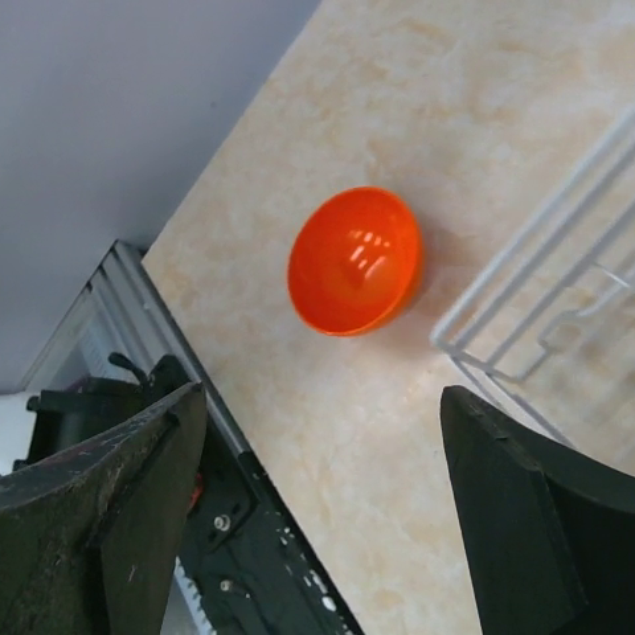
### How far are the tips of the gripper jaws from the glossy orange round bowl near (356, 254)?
I estimate 10.7 inches.

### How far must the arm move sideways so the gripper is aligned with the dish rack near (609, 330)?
Approximately 6.8 inches to the right.

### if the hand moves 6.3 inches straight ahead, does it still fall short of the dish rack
no

